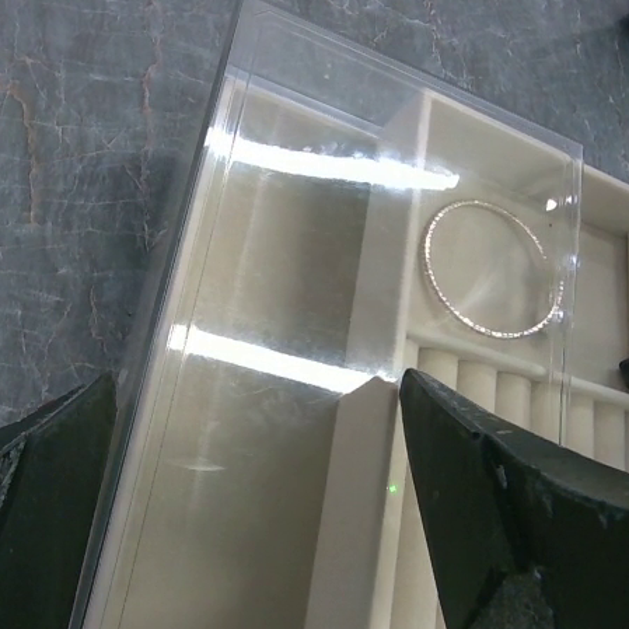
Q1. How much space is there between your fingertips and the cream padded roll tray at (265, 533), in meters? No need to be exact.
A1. Around 0.04 m, I'd say.

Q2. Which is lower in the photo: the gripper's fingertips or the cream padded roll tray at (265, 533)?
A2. The cream padded roll tray at (265, 533) is lower in the photo.

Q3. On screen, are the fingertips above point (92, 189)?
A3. No.

